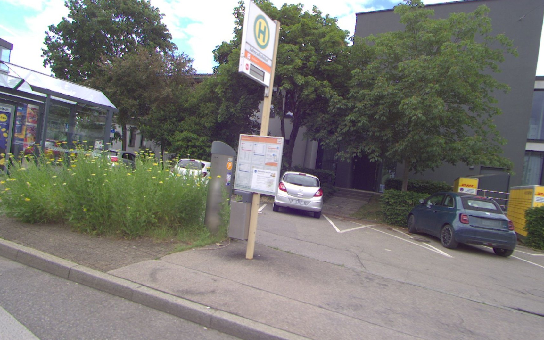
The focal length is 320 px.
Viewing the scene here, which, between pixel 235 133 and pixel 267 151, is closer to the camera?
pixel 267 151

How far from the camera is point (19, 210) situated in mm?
5180

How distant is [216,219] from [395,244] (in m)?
4.89

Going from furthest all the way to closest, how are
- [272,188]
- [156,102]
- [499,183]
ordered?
[156,102] → [499,183] → [272,188]

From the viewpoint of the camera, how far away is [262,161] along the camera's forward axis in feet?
15.7

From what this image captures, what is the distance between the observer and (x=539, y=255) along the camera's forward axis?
30.9ft

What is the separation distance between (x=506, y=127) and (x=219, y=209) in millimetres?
17080

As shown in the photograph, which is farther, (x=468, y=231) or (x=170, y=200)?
(x=468, y=231)

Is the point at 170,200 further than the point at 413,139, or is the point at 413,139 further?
the point at 413,139

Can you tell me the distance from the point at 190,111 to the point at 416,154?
43.5 feet

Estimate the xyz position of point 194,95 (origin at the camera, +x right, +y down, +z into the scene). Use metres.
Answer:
(-4.61, -4.24, 19.04)

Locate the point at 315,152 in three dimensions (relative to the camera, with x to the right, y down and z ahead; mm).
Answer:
(3040, -1197, 21912)

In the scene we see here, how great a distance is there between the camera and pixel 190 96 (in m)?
19.4

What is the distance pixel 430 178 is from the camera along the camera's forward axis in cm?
1783

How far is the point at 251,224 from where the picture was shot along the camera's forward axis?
15.8 ft

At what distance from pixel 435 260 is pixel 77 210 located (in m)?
7.09

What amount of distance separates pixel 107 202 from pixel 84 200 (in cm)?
43

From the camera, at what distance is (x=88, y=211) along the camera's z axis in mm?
5173

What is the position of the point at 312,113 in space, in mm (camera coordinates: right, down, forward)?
(2178, -2903, 17057)

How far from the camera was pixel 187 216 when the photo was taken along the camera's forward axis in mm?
5857

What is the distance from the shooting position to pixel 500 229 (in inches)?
315

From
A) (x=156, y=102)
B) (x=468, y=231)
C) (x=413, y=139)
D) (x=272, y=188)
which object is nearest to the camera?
(x=272, y=188)

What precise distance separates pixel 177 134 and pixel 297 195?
10.2 metres
